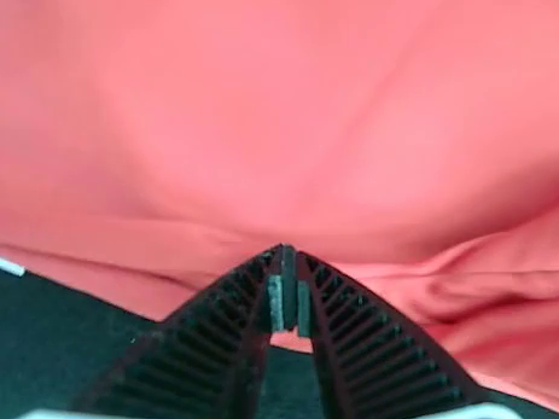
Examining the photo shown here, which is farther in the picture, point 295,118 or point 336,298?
point 295,118

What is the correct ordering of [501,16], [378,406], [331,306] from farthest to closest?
1. [501,16]
2. [331,306]
3. [378,406]

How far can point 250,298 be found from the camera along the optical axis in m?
0.113

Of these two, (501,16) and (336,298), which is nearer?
(336,298)

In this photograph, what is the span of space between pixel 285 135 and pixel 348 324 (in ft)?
0.219

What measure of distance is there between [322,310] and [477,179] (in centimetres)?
7.2

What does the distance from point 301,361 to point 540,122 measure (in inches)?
3.98

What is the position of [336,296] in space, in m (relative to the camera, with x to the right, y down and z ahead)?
(0.011, 0.017, 0.110)

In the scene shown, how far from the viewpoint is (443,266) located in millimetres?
155

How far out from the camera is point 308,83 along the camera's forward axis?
0.147 m

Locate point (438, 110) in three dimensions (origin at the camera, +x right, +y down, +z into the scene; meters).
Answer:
(0.043, -0.027, 0.146)

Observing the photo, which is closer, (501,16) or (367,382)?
(367,382)

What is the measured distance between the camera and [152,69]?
141mm

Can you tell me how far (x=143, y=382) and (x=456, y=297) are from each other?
0.098m

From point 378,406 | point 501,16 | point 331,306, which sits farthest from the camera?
point 501,16

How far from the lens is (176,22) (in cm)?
13.9

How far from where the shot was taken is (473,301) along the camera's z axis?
6.16 inches

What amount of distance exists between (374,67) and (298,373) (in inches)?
3.94

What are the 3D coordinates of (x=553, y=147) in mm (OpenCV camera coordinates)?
(75, -17, 146)

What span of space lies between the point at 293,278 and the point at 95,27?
79 mm

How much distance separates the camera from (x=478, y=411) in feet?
0.261

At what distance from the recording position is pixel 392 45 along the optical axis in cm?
14.0

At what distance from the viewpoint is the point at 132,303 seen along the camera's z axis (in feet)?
0.540
